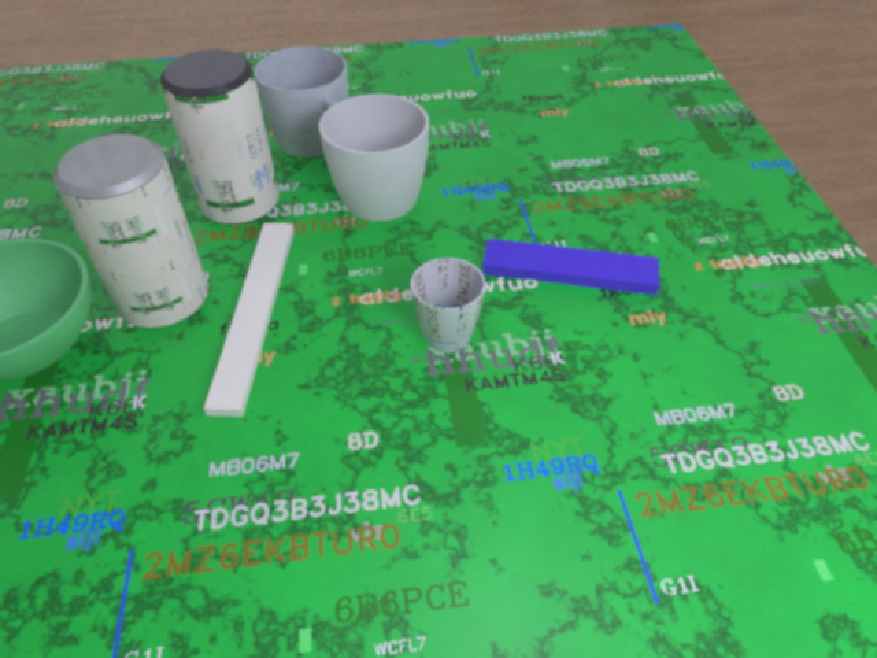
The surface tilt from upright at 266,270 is 90 deg.
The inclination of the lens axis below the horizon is 48 deg.
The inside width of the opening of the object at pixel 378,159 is 8.1 centimetres.
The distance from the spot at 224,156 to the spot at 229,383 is 18.0 centimetres.
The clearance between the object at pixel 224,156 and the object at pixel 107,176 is 5.4 centimetres.
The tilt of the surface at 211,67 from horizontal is 0 deg.
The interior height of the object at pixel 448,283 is 4.6 centimetres.
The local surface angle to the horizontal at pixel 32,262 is 69 deg.
